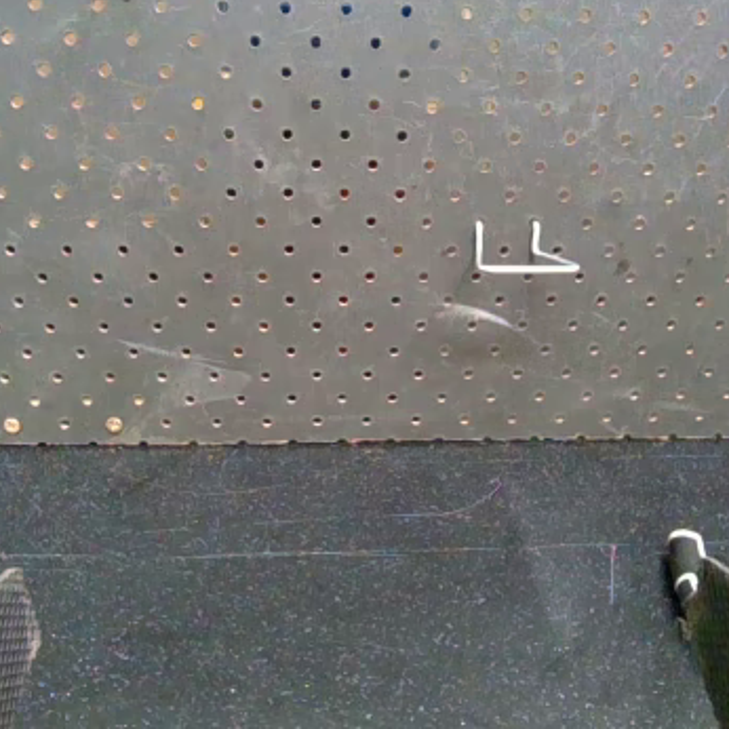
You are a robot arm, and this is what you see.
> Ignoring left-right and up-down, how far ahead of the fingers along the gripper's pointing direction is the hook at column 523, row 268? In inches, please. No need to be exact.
The hook at column 523, row 268: 9 in.
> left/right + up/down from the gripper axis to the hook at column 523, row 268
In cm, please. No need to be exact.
It's 6 cm right and 3 cm down.
